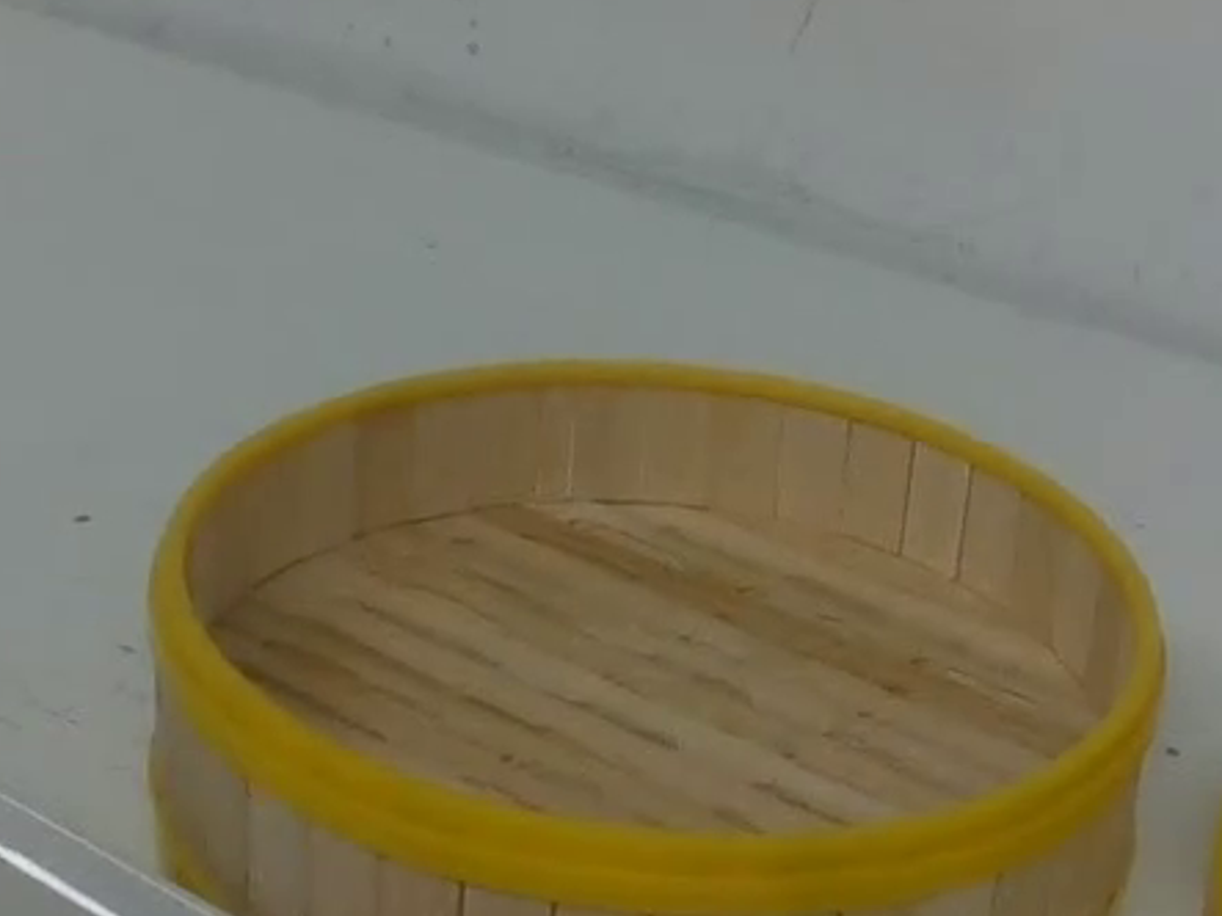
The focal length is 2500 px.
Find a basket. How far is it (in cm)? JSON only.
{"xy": [666, 652], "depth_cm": 59.1}
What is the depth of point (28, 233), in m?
0.869
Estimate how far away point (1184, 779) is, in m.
0.616
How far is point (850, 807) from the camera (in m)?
0.537
